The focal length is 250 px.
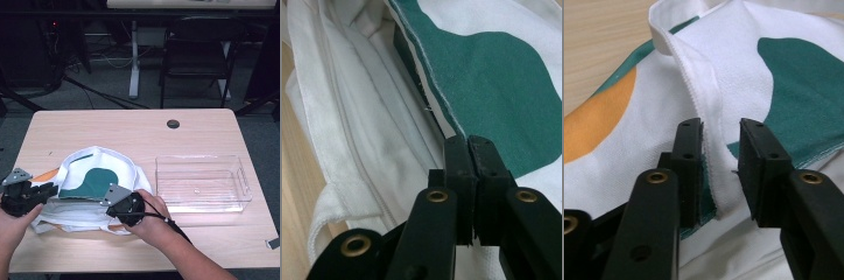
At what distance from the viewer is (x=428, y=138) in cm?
21.0

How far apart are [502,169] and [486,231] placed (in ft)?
0.066

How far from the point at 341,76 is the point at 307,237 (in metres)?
0.111

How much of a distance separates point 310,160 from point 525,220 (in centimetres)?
16.5

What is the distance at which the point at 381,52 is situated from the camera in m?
0.253

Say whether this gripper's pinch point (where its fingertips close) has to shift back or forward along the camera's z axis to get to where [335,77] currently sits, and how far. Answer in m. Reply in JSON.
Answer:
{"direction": "forward", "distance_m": 0.077}

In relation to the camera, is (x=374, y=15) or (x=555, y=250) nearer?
(x=555, y=250)

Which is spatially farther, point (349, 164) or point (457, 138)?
point (349, 164)

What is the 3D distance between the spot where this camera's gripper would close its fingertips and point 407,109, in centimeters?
10.2

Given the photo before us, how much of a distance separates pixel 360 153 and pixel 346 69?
64 mm

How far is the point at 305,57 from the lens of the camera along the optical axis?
18.1 centimetres

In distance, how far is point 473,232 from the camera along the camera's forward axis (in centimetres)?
8.1

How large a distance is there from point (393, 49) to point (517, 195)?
22.3cm

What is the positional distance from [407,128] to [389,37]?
124 millimetres

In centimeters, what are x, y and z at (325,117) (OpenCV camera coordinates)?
(-6.1, -1.5, 16.9)

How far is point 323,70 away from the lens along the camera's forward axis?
18.3 centimetres

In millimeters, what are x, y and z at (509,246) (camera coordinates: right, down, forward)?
(25, 30, 70)

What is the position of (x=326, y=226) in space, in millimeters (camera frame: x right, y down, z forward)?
(-58, 54, 162)

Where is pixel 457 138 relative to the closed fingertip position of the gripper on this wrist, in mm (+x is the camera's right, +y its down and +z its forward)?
(-2, -7, 4)

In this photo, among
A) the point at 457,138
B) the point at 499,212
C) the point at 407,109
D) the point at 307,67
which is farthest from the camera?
the point at 407,109

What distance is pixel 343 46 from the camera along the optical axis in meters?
0.194

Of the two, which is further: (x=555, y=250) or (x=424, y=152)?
(x=424, y=152)

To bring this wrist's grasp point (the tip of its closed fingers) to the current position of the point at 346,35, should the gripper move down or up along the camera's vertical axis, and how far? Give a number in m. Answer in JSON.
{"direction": "up", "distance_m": 0.092}

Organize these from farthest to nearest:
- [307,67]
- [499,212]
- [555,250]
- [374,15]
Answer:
[374,15] → [307,67] → [499,212] → [555,250]

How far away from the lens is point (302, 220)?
0.168m

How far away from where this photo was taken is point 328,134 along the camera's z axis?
0.165 metres

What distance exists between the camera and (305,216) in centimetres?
17.0
